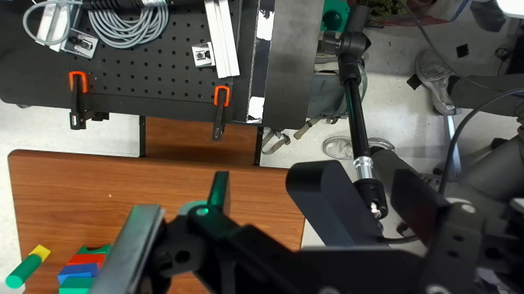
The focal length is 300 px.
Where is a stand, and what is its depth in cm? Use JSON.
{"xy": [327, 204], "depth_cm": 19.7}
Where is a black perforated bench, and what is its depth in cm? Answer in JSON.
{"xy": [163, 73], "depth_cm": 56.8}
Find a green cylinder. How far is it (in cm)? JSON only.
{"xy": [24, 270], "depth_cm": 54.9}
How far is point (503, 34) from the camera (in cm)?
133.5
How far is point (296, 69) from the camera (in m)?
0.590
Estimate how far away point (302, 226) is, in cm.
65.5
